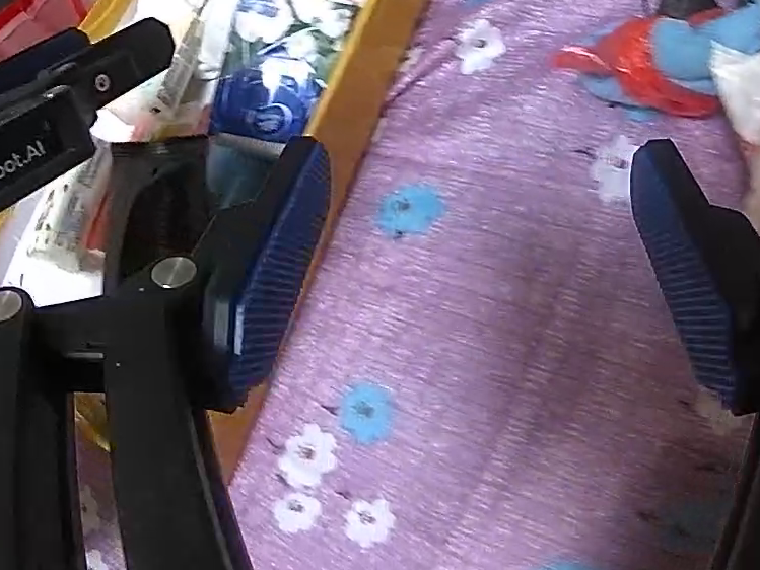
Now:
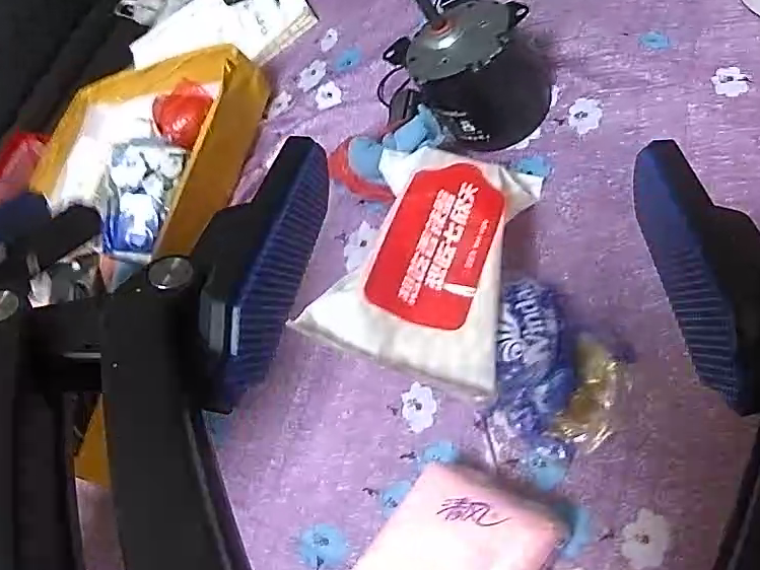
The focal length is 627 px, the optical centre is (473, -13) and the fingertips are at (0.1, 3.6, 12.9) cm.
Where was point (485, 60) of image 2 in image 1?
out of view
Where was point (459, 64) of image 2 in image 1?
out of view
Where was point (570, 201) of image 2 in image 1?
out of view
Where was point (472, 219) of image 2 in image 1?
out of view
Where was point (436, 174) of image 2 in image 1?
out of view
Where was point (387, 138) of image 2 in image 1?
[705, 27]
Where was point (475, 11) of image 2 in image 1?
out of view
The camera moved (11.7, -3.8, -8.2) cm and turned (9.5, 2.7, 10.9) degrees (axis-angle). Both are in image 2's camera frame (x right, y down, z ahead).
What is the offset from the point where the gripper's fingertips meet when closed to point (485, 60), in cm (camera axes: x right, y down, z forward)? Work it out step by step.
In image 1: out of view, so can't triangulate
Depth ≈ 28.0 cm
Right of the camera = (x - centre x) * depth / focal length = (485 - 473) * 28.0 / 627 = 0.5 cm
Down from the camera = (y - centre y) * depth / focal length = (60 - (-13)) * 28.0 / 627 = 3.3 cm
From the fingertips = (right, down, depth) - fingertips = (0.5, 3.3, 28.0) - (0.1, 3.6, 12.9) = (0.4, -0.3, 15.1) cm
If I closed now, would that point be between the fingertips? no
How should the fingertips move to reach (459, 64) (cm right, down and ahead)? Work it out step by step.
In image 1: out of view, so can't triangulate
Depth ≈ 28.6 cm
Right of the camera = (x - centre x) * depth / focal length = (459 - 473) * 28.6 / 627 = -0.6 cm
Down from the camera = (y - centre y) * depth / focal length = (64 - (-13)) * 28.6 / 627 = 3.5 cm
From the fingertips = (right, down, depth) - fingertips = (-0.6, 3.5, 28.6) - (0.1, 3.6, 12.9) = (-0.7, -0.1, 15.7) cm
If I closed now, would that point be between the fingertips? no
